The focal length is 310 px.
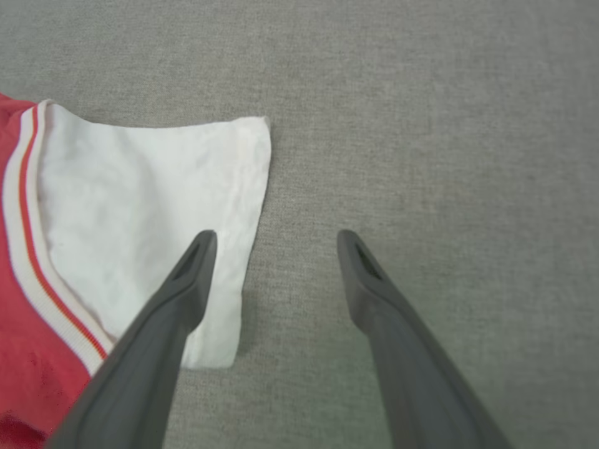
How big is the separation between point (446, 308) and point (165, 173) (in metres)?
0.143

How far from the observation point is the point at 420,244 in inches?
5.44

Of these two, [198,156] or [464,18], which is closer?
[198,156]

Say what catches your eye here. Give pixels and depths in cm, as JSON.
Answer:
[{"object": "garment", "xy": [63, 219], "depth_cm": 11.6}]

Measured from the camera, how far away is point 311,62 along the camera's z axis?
16.9cm

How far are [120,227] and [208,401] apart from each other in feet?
0.273

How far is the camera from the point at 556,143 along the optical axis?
15.0cm

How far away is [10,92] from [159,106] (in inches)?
4.40

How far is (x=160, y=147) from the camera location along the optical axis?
0.153 metres

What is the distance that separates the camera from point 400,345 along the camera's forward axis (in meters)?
0.073

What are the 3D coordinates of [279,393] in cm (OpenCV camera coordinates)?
(-0.8, 7.1, 12.7)

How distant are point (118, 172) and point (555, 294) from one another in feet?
0.654

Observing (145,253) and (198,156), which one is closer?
(145,253)

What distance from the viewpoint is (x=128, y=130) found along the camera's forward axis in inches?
6.23

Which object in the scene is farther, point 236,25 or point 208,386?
point 236,25

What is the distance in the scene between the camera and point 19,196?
0.374ft

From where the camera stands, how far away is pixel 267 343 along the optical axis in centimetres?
13.1

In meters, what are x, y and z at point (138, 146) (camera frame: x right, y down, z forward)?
(-0.084, -0.041, 0.153)
